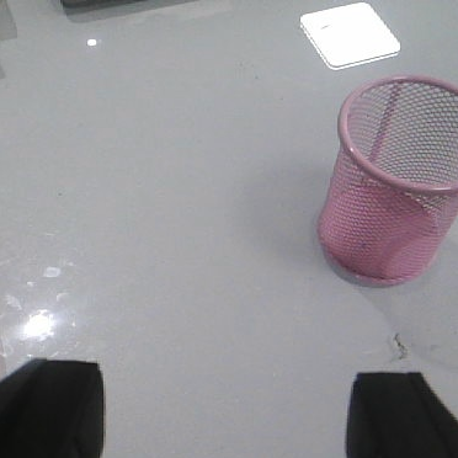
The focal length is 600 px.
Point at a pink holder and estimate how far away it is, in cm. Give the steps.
Pixel: (421, 142)
Edge pixels: (334, 259), (453, 86)
Apparent size = sqrt((453 - 334)^2 + (259 - 86)^2) = 210 px
Actual size ≈ 12.5 cm
Depth = focal length * actual size / apparent size = 600 * 12.5 / 210 = 35.7 cm
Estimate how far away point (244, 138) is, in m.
0.46
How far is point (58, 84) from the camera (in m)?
0.49
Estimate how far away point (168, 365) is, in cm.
36.0
